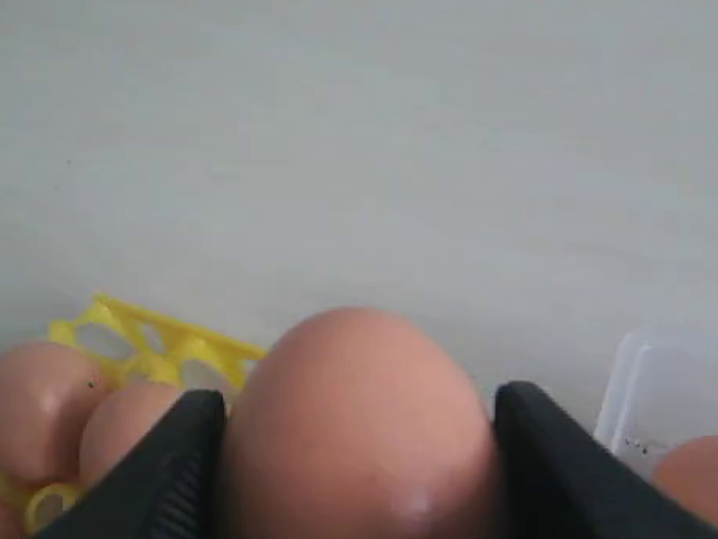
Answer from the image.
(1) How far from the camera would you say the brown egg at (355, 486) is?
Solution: 0.093 m
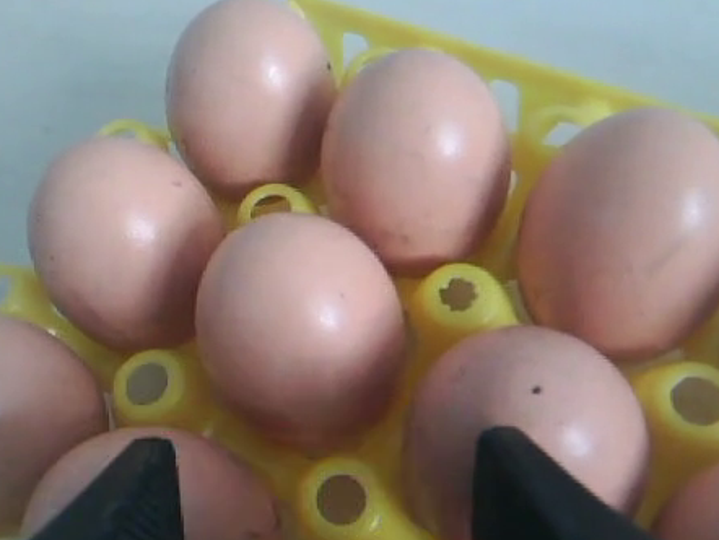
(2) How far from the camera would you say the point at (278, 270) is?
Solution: 0.143 m
